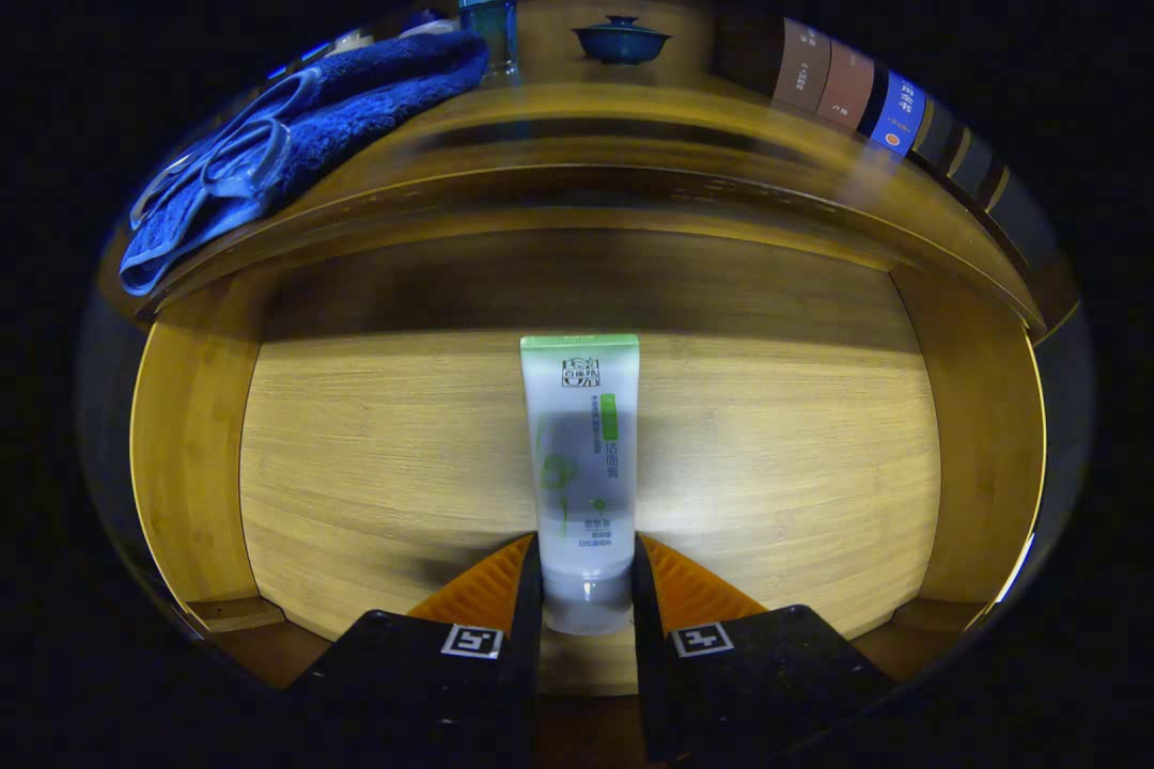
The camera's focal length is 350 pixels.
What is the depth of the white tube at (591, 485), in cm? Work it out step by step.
Real size ≈ 3.7 cm
Edges: (534, 485), (636, 485)
Size in the image = 636 - 534 = 102 px
Depth = focal length * real size / size in the image = 350 * 3.7 / 102 = 12.7 cm
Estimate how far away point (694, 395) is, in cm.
16.9
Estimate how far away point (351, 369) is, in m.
0.171
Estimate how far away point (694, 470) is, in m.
0.160
